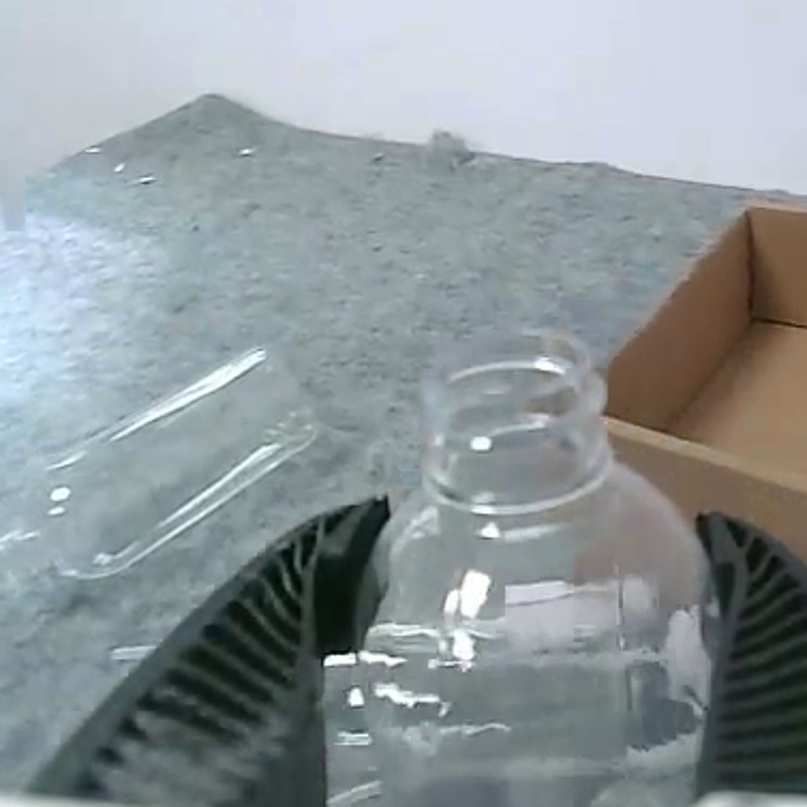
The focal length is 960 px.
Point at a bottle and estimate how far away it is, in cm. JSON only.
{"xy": [536, 664], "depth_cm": 10.8}
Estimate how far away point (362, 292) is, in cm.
46.2
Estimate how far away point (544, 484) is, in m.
0.11
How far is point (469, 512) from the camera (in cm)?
11.1
